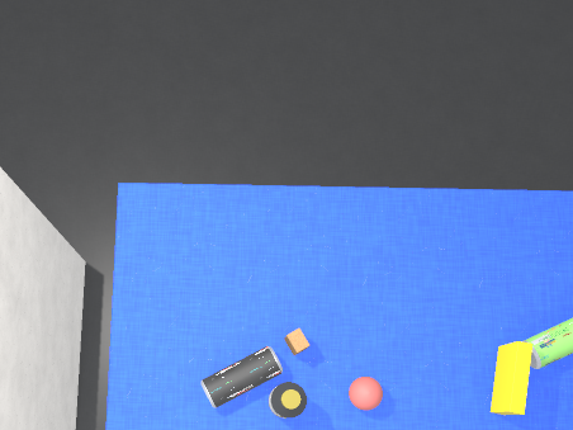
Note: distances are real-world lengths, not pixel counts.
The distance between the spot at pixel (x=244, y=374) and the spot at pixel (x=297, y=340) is 10.6 cm.
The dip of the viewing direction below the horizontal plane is 73 deg.
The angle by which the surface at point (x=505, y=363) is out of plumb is 0 deg.
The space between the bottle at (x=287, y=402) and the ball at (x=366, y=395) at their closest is 7.8 cm.
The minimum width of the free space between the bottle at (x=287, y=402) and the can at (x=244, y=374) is 1.5 cm.
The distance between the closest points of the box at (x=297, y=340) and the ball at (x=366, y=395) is 9.5 cm.
